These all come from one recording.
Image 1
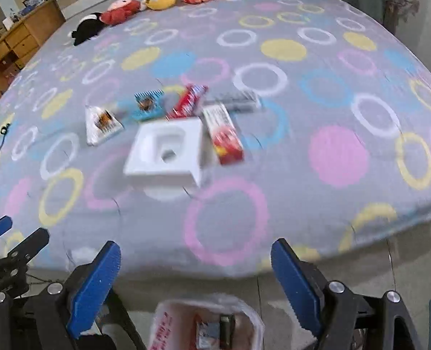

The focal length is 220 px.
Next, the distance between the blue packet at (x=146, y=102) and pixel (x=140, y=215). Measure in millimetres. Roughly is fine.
196 mm
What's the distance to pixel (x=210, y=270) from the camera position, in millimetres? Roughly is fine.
247 mm
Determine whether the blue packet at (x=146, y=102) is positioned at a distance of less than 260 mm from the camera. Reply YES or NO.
NO
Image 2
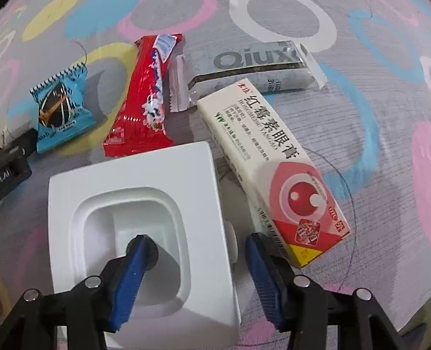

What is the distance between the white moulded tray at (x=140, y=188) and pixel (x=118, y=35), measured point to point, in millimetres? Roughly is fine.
161 mm
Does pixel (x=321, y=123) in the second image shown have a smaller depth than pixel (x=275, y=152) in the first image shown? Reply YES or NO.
YES
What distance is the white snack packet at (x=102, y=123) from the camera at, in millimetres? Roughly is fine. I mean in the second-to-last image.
359 mm
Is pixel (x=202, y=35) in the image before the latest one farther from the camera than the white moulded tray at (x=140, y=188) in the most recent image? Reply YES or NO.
YES
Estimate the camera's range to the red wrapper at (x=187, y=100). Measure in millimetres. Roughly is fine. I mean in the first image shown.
337 mm
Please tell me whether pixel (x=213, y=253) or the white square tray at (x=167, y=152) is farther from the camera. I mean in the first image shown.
the white square tray at (x=167, y=152)
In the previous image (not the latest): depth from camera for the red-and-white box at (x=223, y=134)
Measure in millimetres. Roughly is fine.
289 mm
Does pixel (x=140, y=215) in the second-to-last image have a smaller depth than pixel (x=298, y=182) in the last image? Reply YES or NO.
NO
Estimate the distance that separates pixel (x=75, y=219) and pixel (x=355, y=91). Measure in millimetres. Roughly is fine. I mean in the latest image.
205 mm
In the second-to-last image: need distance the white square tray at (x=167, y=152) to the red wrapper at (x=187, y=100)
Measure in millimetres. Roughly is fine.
91 mm
